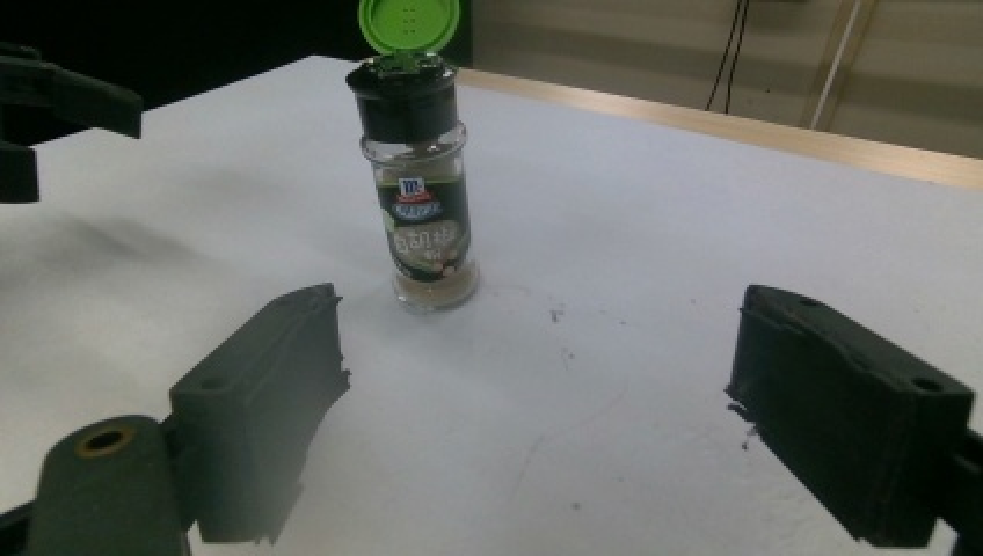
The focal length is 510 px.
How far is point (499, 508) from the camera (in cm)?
15.9
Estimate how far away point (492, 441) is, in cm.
17.8
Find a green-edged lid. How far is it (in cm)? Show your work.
Location: (406, 26)
Endpoints: (360, 26), (455, 26)
Apparent size = 455 − 360 = 95 px
Physical size ≈ 3.9 cm
Depth = focal length × physical size ÷ apparent size = 510 × 3.9 ÷ 95 = 20.9 cm
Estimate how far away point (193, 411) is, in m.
0.063
